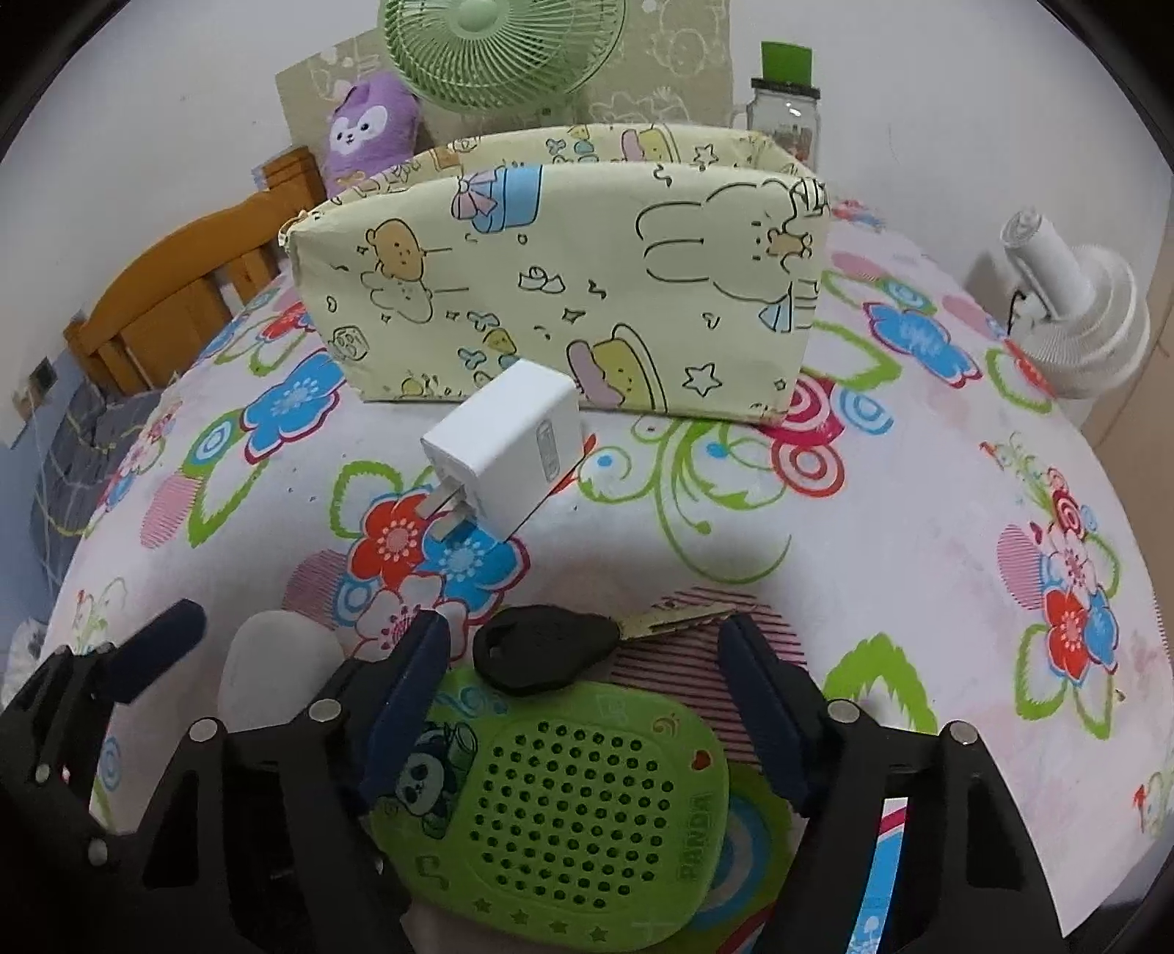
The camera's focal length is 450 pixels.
Operator: What's the camera's distance to the white charger plug? No need to be exact.
Robot: The white charger plug sits about 12 centimetres away.
Operator: What is the length of the white charger plug at its widest or tallest, whichever is longer? No need to be exact.
Robot: It's about 6 centimetres long.
